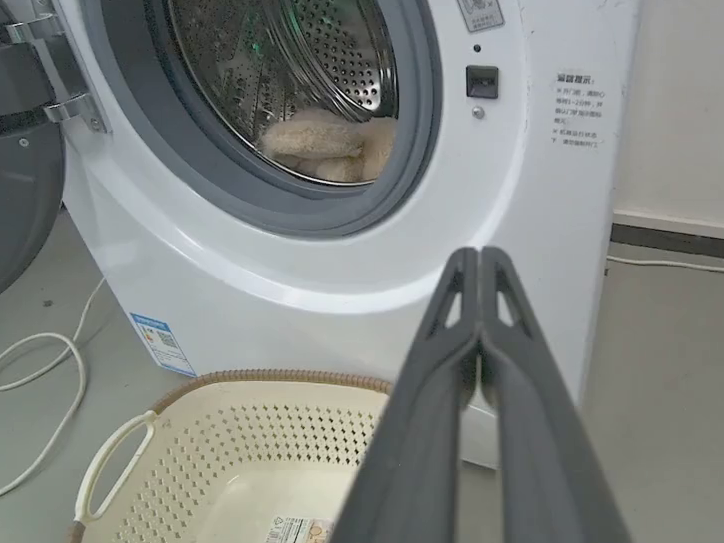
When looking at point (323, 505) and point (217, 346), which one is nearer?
point (323, 505)

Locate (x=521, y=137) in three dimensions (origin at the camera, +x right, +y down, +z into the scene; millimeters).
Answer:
(116, -100, 346)

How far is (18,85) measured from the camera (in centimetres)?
52.8

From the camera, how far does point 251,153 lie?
628mm

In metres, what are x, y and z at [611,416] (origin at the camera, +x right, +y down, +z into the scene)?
(0.352, 0.207, 0.648)

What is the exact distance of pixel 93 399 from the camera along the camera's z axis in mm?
870

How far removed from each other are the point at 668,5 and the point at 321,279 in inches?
25.48

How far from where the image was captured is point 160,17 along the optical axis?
1.823ft

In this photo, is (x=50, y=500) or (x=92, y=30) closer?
(x=92, y=30)

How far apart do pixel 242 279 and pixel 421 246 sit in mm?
241

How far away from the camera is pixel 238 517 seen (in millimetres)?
646

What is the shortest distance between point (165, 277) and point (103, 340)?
39.6 cm

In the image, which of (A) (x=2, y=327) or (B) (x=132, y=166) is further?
(A) (x=2, y=327)

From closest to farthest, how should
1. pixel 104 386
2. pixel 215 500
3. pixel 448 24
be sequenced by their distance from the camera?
pixel 448 24
pixel 215 500
pixel 104 386

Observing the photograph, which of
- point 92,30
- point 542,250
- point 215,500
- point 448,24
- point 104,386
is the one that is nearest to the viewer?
point 448,24

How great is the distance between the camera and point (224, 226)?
1.933 feet

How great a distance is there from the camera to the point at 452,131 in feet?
1.26

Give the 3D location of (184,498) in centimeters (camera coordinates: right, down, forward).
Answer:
(-20.4, 26.6, 63.2)

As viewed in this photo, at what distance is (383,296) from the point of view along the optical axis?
1.689 ft

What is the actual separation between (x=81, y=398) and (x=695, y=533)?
904mm

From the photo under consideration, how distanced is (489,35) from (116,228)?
1.679 ft

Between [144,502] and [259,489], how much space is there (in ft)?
0.45

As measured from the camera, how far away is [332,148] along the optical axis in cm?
59.3
